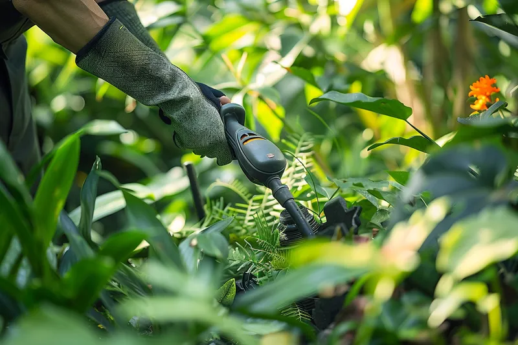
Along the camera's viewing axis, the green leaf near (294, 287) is 86.7cm out.
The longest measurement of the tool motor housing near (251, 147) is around 14.0cm.
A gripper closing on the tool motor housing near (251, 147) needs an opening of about 5.8cm.
